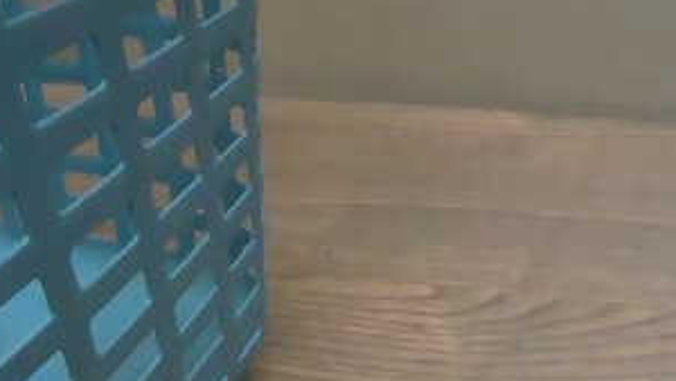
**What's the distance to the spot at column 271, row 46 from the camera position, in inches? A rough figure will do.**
Around 27 inches.

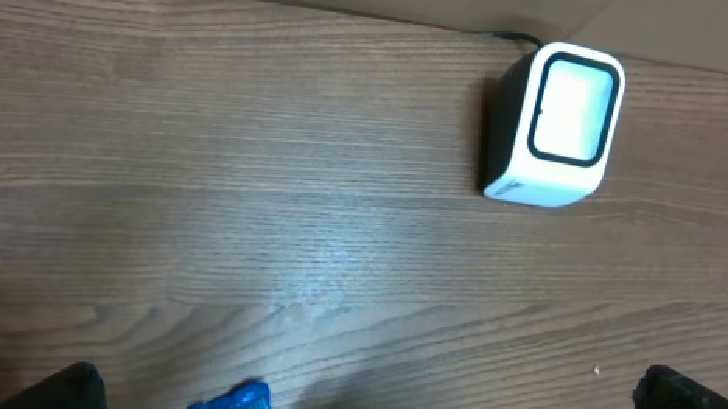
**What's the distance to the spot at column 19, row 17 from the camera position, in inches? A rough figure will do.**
Around 15 inches.

